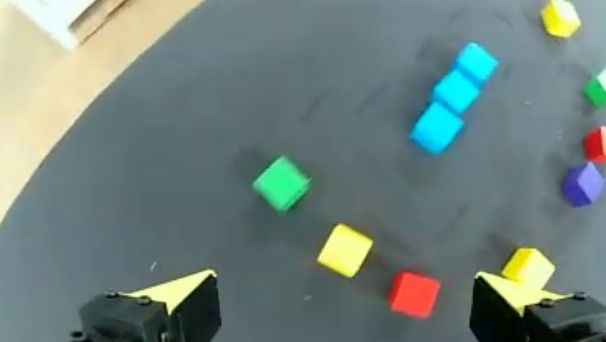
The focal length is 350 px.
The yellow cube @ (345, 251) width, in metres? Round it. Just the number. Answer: 0.03
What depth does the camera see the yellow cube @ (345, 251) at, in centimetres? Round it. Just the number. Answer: 26
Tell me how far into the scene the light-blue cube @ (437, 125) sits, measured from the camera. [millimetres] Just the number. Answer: 288
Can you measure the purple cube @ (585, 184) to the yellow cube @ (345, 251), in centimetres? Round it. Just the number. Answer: 23
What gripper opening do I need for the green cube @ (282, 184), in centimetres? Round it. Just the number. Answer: 4
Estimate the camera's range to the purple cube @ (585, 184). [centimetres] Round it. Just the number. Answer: 28
